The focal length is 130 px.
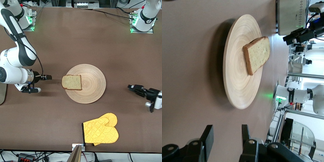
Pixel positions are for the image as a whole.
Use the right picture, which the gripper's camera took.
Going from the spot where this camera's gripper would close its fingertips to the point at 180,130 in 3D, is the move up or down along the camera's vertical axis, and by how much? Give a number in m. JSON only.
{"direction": "down", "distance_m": 0.037}

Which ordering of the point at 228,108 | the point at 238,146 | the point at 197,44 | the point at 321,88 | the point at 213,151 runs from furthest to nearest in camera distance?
the point at 321,88 → the point at 238,146 → the point at 228,108 → the point at 213,151 → the point at 197,44

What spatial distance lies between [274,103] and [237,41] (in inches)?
32.28

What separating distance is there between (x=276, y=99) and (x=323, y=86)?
362 mm

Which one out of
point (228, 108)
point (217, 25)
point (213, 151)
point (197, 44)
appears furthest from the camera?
point (228, 108)

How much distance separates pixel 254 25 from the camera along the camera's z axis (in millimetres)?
460

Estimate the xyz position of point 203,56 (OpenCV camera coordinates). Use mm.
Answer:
(-92, -56, 296)

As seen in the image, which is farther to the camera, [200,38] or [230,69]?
[230,69]

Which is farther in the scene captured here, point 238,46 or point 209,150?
point 238,46

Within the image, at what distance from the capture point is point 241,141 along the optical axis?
0.562m

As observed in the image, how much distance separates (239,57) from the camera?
0.422 metres

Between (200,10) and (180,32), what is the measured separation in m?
0.076

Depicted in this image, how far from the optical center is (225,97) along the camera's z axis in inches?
15.90

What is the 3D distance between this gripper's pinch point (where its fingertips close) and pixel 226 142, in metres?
0.317

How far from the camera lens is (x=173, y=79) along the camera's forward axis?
23.3 centimetres

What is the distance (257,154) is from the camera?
0.099 metres

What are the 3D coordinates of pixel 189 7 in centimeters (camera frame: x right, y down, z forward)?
(-10.5, -14.4, 24.8)

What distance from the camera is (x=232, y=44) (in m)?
0.363

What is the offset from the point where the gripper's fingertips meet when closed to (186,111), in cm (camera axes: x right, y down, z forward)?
(-10.0, 0.0, 10.7)

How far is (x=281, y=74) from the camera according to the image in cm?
136.7

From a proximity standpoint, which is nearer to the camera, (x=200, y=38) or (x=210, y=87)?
(x=200, y=38)

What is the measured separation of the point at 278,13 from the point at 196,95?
783 mm

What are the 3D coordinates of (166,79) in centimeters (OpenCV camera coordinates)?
(-13.3, -0.3, 22.1)

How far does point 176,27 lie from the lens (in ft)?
0.748

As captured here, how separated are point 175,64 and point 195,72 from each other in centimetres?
5.4

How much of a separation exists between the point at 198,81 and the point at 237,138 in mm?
336

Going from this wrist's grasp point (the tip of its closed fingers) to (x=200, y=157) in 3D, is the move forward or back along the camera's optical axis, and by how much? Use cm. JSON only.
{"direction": "back", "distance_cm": 6.9}
